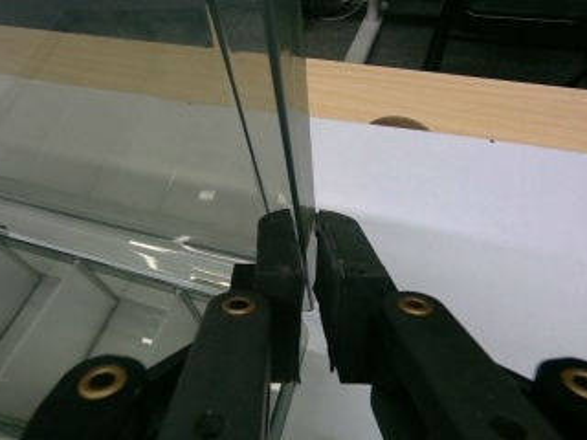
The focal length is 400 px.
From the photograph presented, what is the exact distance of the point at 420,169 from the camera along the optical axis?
0.233 meters

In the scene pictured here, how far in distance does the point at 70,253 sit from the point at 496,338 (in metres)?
0.187

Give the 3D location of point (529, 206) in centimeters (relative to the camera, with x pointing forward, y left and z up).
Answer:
(21.5, -12.3, 0.7)

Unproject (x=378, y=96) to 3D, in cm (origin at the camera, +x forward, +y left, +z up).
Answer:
(31.3, -6.6, 9.6)

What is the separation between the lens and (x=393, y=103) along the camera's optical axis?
0.308 m

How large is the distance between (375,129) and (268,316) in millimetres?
209

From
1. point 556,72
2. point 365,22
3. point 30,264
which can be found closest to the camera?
point 30,264

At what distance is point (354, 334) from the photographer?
7.6 cm

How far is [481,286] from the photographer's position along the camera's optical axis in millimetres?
191

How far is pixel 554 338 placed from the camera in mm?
176

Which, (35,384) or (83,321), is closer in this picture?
(35,384)

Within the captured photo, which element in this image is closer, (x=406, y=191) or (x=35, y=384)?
(x=35, y=384)

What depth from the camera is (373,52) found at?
4.671ft

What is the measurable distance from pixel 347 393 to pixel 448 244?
0.294 ft

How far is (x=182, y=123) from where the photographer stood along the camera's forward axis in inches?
3.53

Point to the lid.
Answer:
(110,156)

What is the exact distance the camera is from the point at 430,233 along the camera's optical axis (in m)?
0.209

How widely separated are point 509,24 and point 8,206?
91.2 cm
